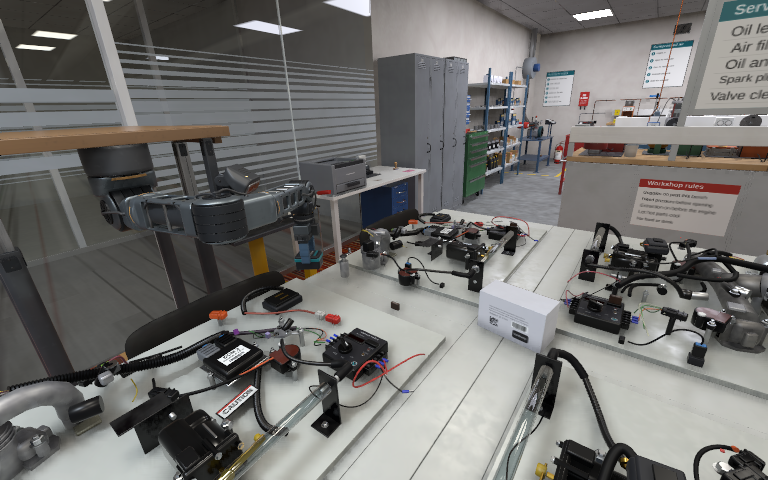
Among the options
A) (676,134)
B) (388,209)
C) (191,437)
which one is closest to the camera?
(191,437)

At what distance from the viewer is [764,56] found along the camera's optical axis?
6.573ft

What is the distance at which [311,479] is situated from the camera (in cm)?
55.1

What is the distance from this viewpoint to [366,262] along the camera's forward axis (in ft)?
4.119

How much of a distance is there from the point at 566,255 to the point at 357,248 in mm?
2319

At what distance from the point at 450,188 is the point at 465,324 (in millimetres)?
3548

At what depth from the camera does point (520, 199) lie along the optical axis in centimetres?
499.4

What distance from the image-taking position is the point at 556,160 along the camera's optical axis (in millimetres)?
7778

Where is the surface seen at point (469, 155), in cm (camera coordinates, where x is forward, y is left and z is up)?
(455.1, -115.1, 113.8)

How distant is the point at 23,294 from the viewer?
3.109 feet

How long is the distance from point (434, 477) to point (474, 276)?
61.5cm

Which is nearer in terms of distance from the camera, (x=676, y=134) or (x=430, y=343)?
(x=430, y=343)

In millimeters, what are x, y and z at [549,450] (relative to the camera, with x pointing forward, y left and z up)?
(582, -285, -362)

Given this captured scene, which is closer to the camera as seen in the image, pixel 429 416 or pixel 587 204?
pixel 429 416

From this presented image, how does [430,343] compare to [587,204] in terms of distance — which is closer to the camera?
[430,343]

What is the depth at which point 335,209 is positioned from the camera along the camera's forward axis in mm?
2479

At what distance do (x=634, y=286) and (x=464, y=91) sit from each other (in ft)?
12.101

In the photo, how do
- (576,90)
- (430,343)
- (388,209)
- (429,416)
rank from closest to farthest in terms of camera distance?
(429,416), (430,343), (388,209), (576,90)

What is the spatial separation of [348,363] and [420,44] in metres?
4.228

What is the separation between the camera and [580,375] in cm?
67.6

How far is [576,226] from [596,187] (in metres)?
0.360

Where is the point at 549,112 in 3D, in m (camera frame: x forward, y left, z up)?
(7.844, -3.840, 2.958)

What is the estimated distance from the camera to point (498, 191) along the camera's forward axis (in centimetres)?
550.6
